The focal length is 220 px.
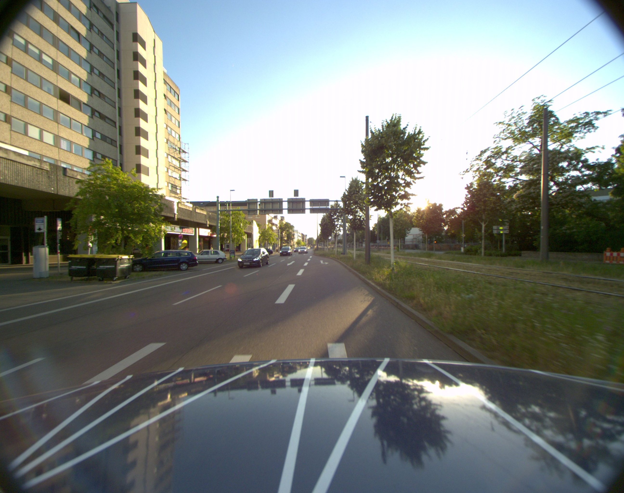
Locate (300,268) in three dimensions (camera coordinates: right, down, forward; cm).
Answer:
(-99, 146, 1650)

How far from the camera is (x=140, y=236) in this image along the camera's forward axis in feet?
40.4

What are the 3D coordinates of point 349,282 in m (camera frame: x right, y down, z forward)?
(1.63, 1.52, 9.83)

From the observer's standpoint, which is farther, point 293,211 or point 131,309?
point 293,211

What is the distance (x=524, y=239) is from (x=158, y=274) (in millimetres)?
61717

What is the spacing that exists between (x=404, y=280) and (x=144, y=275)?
50.5ft

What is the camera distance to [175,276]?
1404 cm

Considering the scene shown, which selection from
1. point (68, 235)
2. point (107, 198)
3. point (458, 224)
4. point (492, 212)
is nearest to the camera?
point (107, 198)

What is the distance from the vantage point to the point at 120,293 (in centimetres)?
903

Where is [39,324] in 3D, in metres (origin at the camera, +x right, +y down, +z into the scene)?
(-6.73, 1.84, 5.38)

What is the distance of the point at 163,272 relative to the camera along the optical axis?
1578cm

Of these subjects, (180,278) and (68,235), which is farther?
(68,235)

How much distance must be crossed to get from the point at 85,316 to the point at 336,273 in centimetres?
1035

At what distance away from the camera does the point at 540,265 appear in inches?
525

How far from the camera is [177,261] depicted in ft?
52.9

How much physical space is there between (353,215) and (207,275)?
39.2 ft

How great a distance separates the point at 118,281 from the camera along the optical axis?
11583 mm

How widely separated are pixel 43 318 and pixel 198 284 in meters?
5.03

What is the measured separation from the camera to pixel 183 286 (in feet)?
33.2

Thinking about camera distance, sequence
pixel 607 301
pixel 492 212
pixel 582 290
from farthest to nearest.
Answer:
pixel 492 212 → pixel 582 290 → pixel 607 301

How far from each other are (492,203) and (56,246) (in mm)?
43866

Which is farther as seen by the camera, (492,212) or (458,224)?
(458,224)

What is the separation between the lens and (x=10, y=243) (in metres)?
17.1
